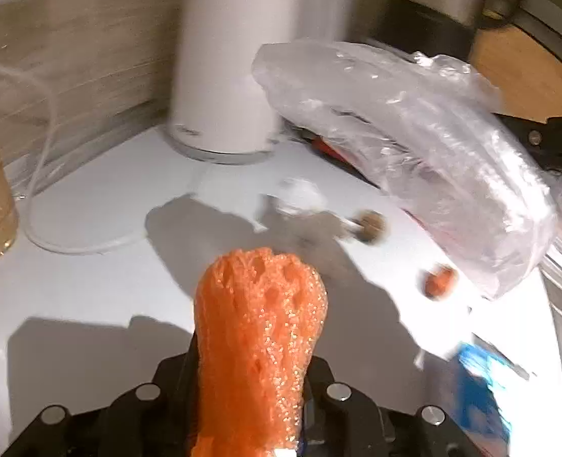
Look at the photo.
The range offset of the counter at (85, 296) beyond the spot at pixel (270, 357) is 5.0 inches.
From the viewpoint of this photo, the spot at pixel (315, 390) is 3.1 inches away.
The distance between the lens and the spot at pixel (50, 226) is 9.5 inches.
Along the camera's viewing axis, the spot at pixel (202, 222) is 11.5 inches out.
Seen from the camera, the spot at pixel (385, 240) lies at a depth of 13.4 inches.
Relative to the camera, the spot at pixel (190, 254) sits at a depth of 10.1 inches.
